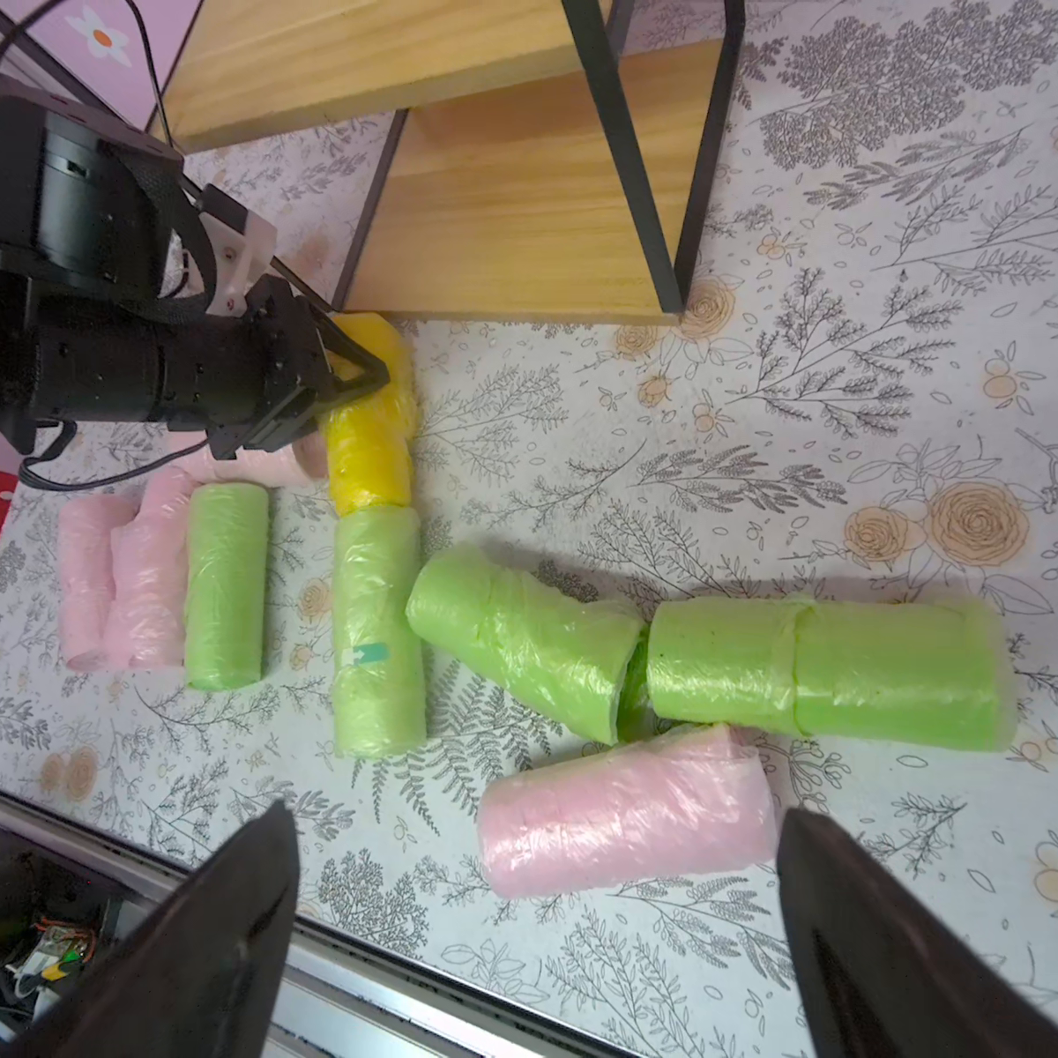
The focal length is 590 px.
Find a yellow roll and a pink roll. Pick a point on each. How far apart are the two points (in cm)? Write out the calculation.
Yellow roll: pixel (368, 428), depth: about 39.2 cm
Pink roll: pixel (657, 809), depth: about 26.0 cm
Offset in the image plane: about 23.9 cm
Depth offset = 39.2 - 26.0 = 13.2 cm
Total distance = sqrt(offset in the image plane^2 + depth offset^2) = sqrt(23.9^2 + 13.2^2) = 27.3 cm
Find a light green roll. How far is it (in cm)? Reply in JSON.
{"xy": [551, 644], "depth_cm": 29.3}
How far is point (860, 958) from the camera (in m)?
0.077
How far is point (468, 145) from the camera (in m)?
0.477
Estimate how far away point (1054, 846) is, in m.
0.238
